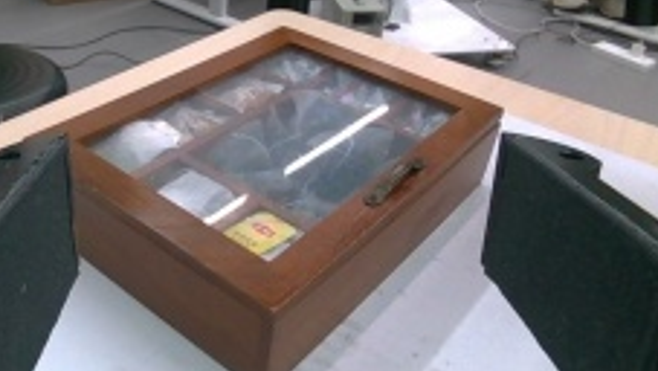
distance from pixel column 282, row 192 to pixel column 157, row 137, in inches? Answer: approximately 3.5 in
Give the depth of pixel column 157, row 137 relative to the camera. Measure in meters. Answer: approximately 0.381 m
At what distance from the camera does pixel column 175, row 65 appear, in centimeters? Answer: approximately 63.7 cm
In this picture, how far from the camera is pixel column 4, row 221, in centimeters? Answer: approximately 7.1 cm
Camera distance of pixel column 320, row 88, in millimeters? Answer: approximately 470 mm
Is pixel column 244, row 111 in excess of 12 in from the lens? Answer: yes
